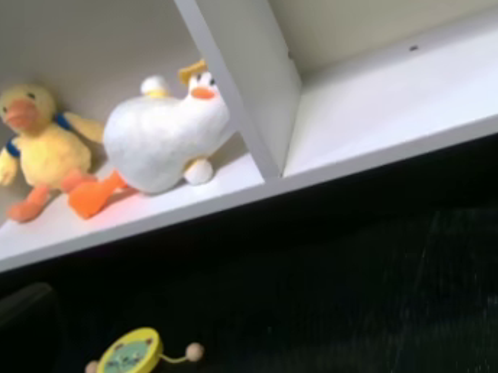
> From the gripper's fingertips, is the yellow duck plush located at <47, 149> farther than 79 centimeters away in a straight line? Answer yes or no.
no
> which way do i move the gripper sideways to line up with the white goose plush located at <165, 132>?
left
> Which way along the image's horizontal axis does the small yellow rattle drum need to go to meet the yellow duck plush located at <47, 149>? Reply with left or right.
left
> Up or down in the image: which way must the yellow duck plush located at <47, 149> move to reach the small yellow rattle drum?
down
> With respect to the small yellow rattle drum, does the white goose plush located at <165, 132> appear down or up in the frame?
up
